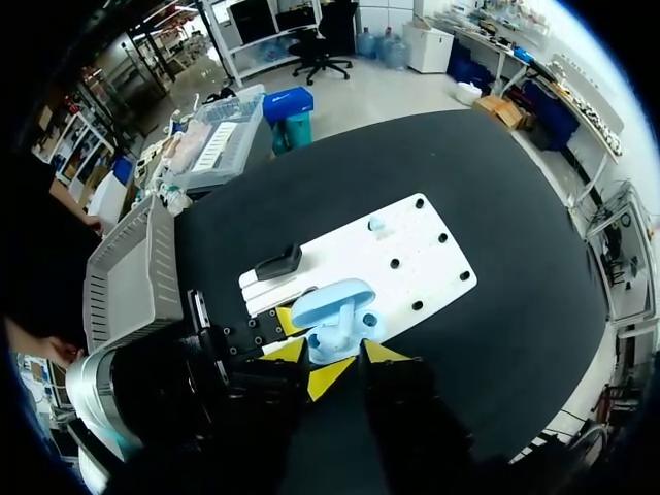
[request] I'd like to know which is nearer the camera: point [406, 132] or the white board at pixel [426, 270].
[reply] the white board at pixel [426, 270]
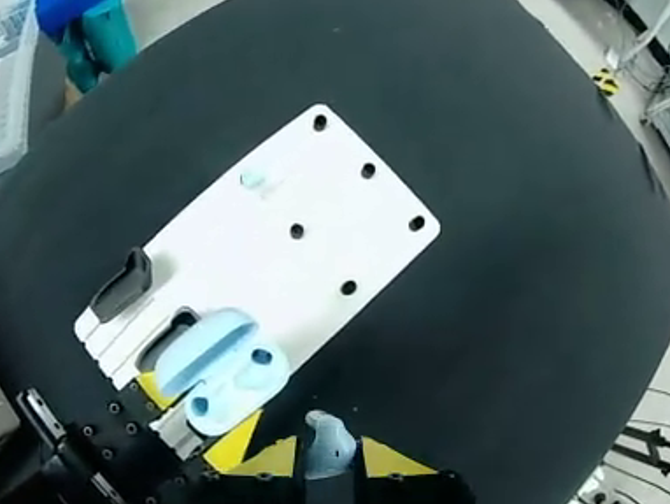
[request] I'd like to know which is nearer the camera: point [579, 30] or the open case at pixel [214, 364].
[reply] the open case at pixel [214, 364]
